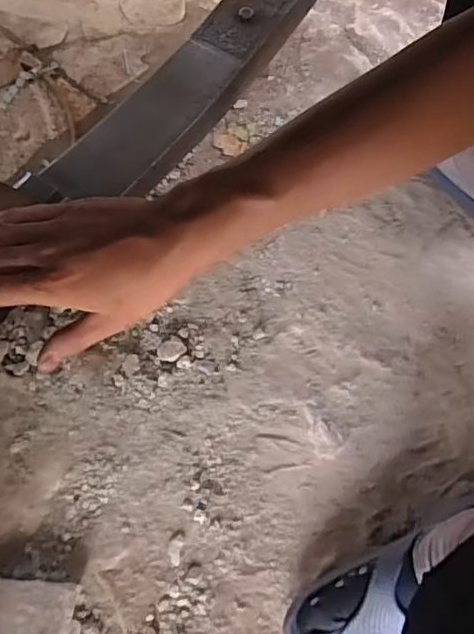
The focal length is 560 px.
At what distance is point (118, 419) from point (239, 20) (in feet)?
1.372

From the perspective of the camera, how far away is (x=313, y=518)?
61.1 centimetres

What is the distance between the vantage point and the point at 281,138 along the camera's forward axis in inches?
12.82

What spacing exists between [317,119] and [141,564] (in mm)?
471

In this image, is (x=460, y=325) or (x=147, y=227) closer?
(x=147, y=227)

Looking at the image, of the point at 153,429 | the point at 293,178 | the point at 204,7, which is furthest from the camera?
the point at 204,7

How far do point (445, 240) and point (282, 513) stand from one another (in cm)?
34.8

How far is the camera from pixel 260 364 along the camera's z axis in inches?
25.14

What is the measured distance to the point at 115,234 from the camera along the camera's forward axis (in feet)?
1.137

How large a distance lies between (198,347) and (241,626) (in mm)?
253

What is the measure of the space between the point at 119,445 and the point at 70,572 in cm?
11.5

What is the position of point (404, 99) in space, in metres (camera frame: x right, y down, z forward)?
(0.094, -0.122, 0.291)

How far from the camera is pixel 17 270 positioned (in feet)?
1.162

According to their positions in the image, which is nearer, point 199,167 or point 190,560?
point 190,560

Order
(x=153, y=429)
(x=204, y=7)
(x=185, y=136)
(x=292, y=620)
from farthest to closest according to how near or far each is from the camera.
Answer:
1. (x=204, y=7)
2. (x=153, y=429)
3. (x=292, y=620)
4. (x=185, y=136)

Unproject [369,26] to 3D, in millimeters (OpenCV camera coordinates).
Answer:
(190, -415, 721)

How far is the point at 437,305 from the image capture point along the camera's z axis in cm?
64.9

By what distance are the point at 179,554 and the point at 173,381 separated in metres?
0.158

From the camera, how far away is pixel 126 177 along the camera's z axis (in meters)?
0.428

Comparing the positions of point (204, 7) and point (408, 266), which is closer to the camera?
point (408, 266)

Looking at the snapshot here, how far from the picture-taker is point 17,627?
1.894 ft

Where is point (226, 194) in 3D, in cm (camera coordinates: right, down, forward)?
(-0.6, -7.6, 33.1)

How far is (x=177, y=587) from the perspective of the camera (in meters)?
0.611
